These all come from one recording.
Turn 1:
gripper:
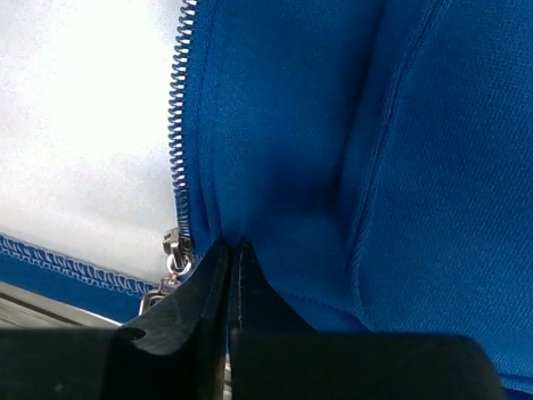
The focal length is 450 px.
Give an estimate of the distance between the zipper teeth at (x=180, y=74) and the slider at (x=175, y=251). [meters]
0.058 metres
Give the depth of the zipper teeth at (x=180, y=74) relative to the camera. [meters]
0.124 metres
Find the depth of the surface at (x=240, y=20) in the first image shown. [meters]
0.115 metres
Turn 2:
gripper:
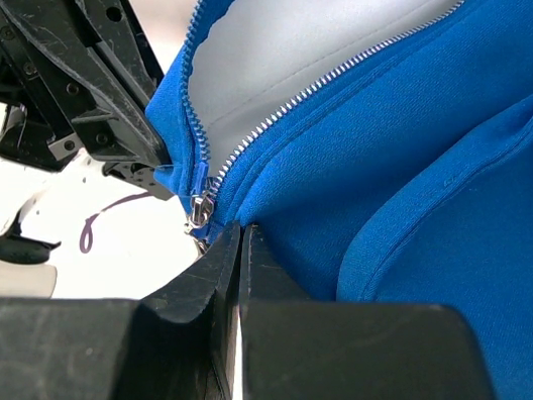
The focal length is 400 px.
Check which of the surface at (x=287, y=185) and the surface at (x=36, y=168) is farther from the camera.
the surface at (x=36, y=168)
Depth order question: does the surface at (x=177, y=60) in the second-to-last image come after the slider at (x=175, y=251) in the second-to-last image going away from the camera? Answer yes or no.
no
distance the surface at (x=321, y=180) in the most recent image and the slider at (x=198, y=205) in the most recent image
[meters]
0.050 metres
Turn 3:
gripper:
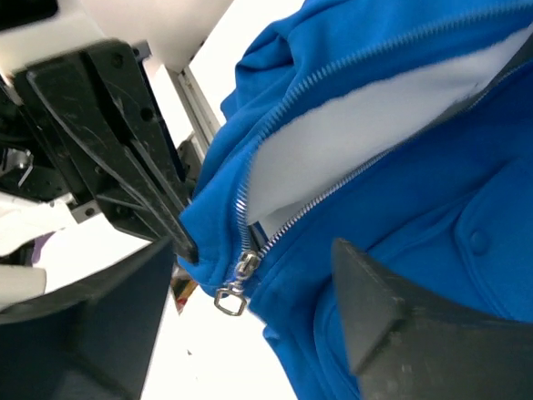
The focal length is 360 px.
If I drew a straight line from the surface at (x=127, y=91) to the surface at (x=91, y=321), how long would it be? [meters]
0.149 metres
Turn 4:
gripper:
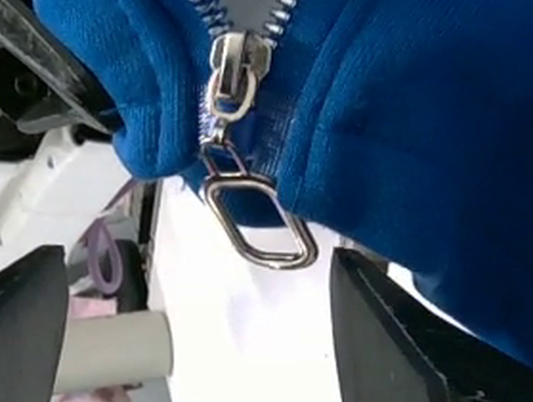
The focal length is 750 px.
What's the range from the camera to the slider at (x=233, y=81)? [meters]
0.113 metres
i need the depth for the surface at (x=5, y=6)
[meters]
0.145 metres
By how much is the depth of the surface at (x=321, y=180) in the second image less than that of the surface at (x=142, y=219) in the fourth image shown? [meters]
0.820 metres
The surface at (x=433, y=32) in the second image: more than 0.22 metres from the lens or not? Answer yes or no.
no
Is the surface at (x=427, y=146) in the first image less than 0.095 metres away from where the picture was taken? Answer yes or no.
no
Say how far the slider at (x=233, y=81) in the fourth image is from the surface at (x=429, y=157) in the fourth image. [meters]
0.033 metres
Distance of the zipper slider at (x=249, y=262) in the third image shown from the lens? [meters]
0.180 metres
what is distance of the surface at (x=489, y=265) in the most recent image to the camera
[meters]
0.129 metres
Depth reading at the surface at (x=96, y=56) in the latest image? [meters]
0.126 metres
